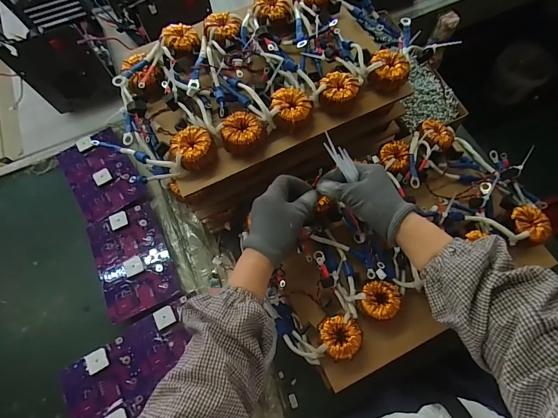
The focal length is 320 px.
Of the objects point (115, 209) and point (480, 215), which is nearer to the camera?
point (480, 215)

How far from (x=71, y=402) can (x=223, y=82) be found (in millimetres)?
559

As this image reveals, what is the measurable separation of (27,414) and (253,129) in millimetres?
606

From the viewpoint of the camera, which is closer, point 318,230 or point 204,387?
point 204,387

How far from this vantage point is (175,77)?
512 millimetres

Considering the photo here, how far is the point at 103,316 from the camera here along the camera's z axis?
1.934ft

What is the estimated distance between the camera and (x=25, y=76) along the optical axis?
0.67 m

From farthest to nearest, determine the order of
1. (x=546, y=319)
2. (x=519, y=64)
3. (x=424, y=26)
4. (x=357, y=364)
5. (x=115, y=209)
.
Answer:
(x=519, y=64) > (x=424, y=26) > (x=115, y=209) > (x=357, y=364) > (x=546, y=319)

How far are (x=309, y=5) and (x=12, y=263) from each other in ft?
2.39

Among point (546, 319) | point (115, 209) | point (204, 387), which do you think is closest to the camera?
point (546, 319)

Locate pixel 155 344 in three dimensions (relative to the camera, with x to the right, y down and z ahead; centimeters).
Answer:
(-20.4, 22.6, 54.9)

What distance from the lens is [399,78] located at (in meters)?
0.48

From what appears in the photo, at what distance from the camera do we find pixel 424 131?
537 millimetres

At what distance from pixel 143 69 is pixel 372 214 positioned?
413 millimetres

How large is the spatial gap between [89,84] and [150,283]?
47.6cm

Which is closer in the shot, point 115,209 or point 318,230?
point 318,230

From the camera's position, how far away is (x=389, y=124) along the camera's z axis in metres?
0.59

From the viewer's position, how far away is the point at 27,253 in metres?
0.65

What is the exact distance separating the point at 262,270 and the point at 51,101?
2.209 feet

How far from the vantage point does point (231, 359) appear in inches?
13.40

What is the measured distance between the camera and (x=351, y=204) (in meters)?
0.41

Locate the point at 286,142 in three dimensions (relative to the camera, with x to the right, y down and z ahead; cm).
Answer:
(1.3, -10.1, 48.9)

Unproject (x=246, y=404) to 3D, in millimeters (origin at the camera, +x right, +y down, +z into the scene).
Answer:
(-35, 216, 359)
